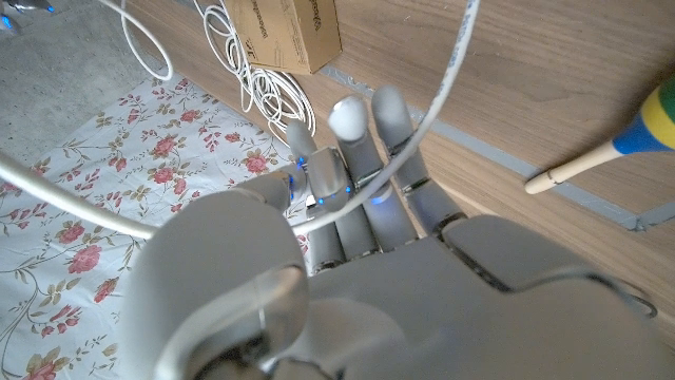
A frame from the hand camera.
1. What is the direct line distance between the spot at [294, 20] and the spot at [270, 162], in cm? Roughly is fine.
40 cm
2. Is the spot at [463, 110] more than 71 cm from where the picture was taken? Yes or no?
no
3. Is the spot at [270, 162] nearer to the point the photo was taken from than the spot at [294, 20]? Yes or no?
no
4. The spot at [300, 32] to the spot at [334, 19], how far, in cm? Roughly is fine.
6 cm
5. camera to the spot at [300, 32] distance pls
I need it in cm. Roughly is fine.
29 cm
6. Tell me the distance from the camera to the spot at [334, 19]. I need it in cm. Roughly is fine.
31 cm
